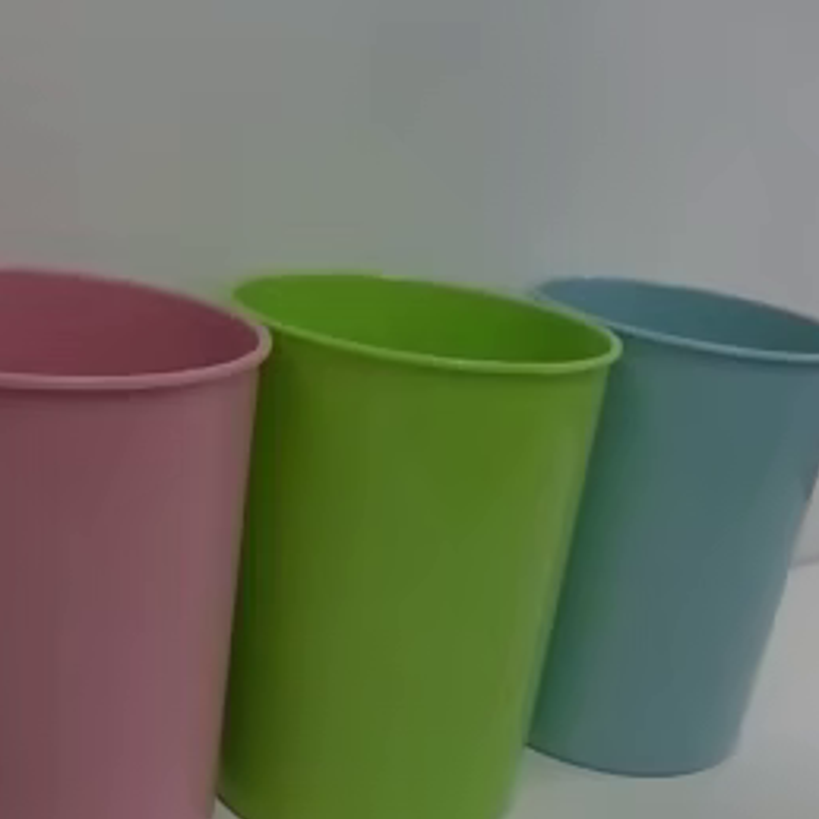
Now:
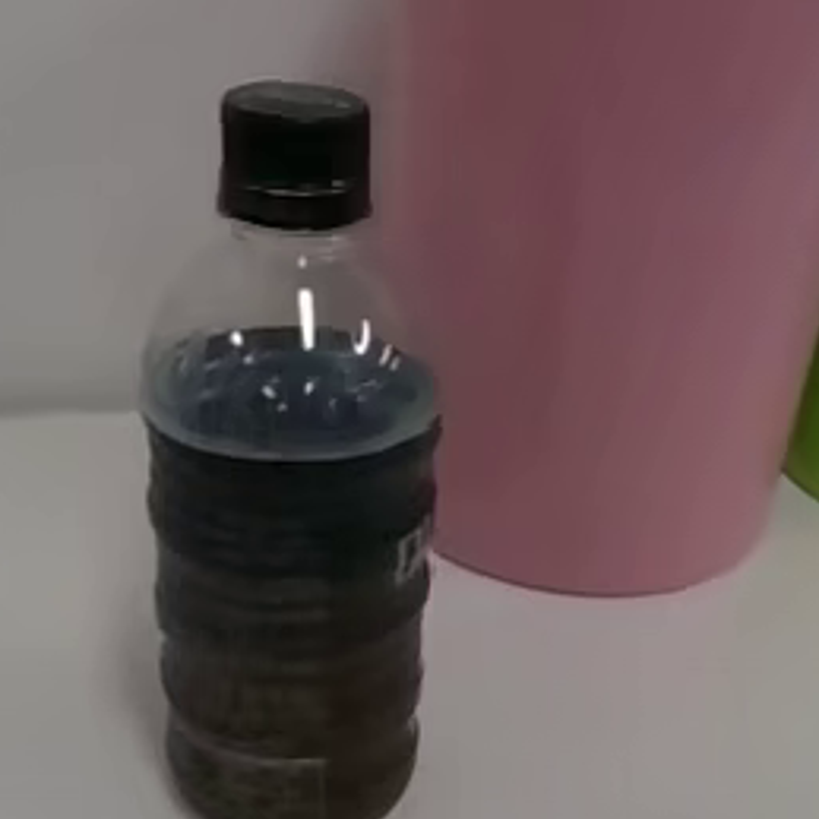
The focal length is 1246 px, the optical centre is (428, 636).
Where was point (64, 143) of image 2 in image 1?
out of view
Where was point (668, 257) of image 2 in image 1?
[68, 678]
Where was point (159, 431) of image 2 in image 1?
out of view
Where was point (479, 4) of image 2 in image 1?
out of view
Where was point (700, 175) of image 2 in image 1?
[85, 612]
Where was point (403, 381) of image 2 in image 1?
out of view
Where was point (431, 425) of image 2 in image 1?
out of view
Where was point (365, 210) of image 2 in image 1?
out of view
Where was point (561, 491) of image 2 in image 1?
out of view
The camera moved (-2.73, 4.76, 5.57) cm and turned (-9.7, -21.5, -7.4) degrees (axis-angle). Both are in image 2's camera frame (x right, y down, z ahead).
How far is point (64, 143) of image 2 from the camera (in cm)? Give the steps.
Match in image 1: out of view, so can't triangulate
Depth by eye ≈ 46.1 cm
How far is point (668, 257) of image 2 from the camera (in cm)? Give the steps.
Match in image 1: (68, 678)
Lens distortion: small
Corrected for the turn = (68, 678) rotated by (9.7, 21.5, 7.4) degrees = (555, 451)
Parallax in y = 451 - 257 = 194 px
Pixels from centre = 451 - 636 = -185 px
Depth = (focal length · move down - pixels from centre · move ahead) / parallax = (1246 · 4.76 - (-185) · 5.57) / 194 = (5930.96 - (-1030.45)) / 194 = 6961.41 / 194 = 35.9 cm
